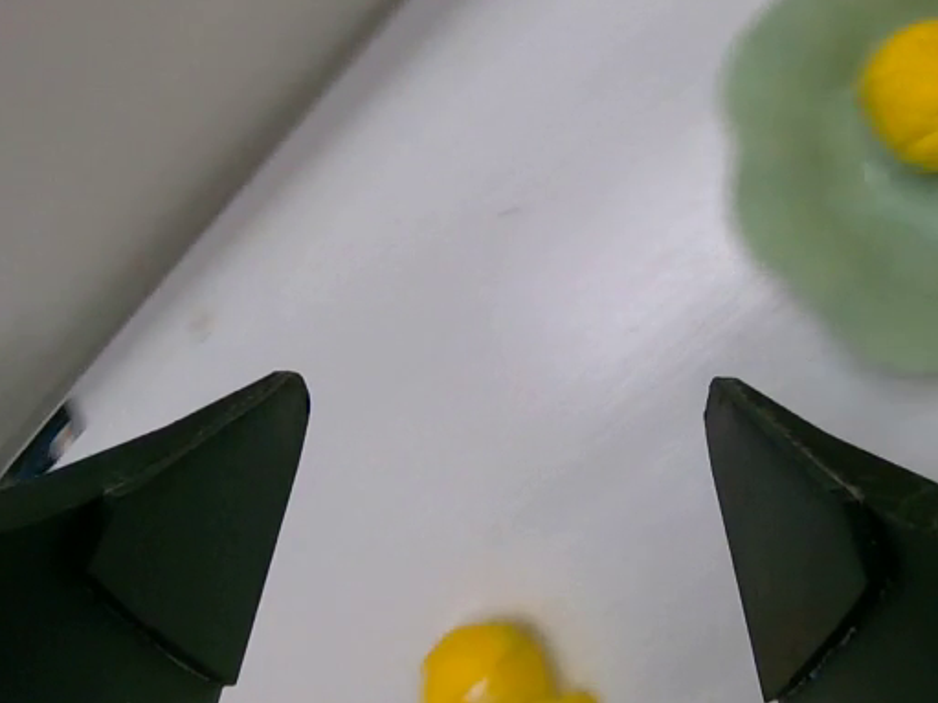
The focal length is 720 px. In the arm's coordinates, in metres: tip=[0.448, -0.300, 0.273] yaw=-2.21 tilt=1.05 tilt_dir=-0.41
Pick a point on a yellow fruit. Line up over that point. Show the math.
Yellow fruit: pixel (487, 670)
Where the gripper would land: (698, 393)
Offset right in the picture ~ -0.110 m
Offset up in the picture ~ -0.148 m
Picture right, in the arm's axes = (cos(yaw), sin(yaw)) = (cos(-2.21), sin(-2.21)) = (-0.597, -0.803)
Picture up, in the arm's axes = (-sin(yaw), cos(yaw)) = (0.803, -0.597)
Move = offset right * picture right + offset up * picture up = -0.110 * (-0.597, -0.803) + (-0.148) * (0.803, -0.597) = (-0.053, 0.177) m
Goal = tip + move = (0.448, -0.300) + (-0.053, 0.177) = (0.395, -0.123) m
Length of the move = sqrt((-0.053)**2 + 0.177**2) = 0.185 m
Already lined up (within 0.02 m)? 0.185 >= 0.02, so no
